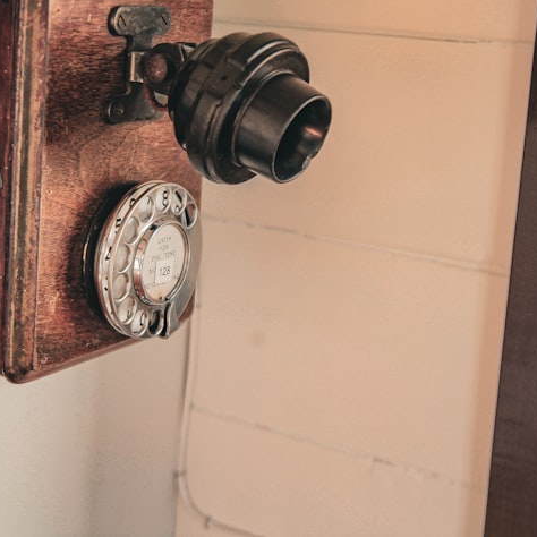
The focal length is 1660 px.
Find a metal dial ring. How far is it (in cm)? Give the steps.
Location: (147, 258)
Opposite edges: (134, 337), (161, 180)
Size in the image = sqrt((161 - 134)^2 + (337 - 180)^2) = 159 px
True size: about 7.9 cm
Distance = focal length * true size / size in the image = 1660 * 7.9 / 159 = 82.5 cm
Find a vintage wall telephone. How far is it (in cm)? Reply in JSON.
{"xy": [42, 121], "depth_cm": 75.6}
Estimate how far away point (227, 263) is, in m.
1.062
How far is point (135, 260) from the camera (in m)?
0.807
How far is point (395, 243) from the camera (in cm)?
98.6
